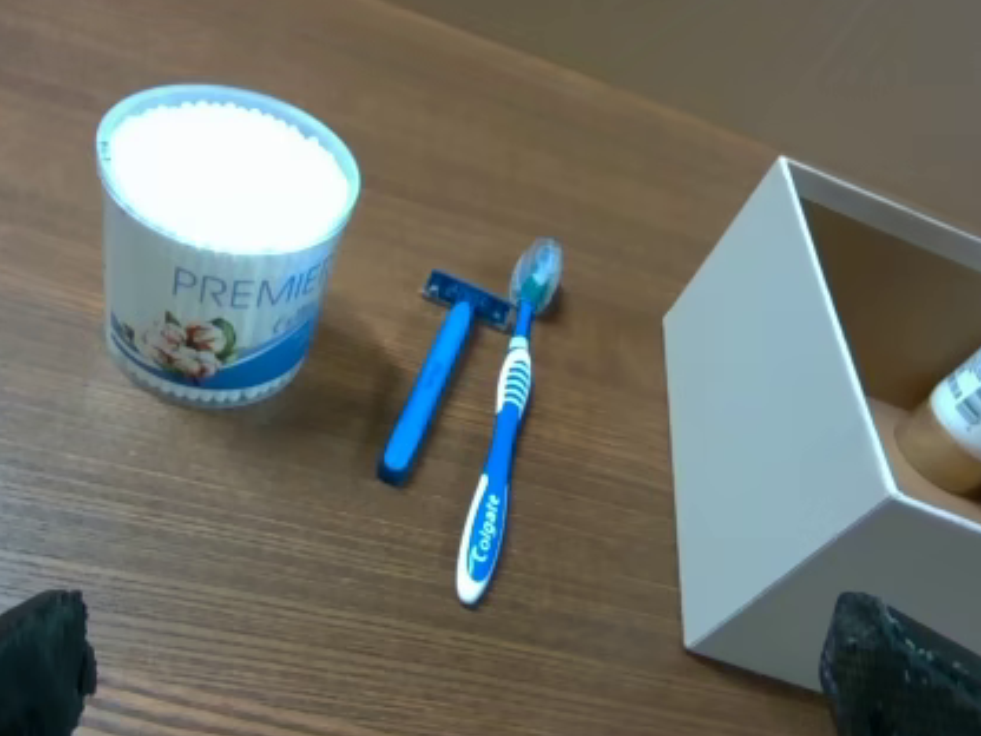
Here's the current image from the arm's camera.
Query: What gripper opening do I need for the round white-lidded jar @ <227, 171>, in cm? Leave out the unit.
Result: 6.9
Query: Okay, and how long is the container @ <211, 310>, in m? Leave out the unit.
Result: 0.108
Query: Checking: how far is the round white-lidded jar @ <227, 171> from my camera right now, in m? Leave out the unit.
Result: 0.240
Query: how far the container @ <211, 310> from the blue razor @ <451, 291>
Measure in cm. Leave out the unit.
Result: 13.5
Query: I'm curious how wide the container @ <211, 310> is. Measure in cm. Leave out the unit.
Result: 6.9
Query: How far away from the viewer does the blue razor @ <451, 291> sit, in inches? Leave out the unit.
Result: 13.8
